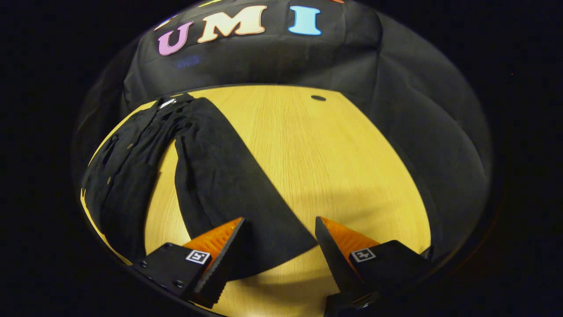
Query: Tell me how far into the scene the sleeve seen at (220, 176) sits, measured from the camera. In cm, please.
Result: 19.8 centimeters.
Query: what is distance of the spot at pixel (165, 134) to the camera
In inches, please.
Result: 9.6 inches.
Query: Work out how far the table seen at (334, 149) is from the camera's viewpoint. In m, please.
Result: 0.247 meters.
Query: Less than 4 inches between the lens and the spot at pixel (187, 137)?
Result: No.
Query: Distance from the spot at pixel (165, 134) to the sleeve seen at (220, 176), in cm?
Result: 20.9 centimeters.
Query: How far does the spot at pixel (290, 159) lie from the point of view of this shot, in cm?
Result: 22.6 centimeters.
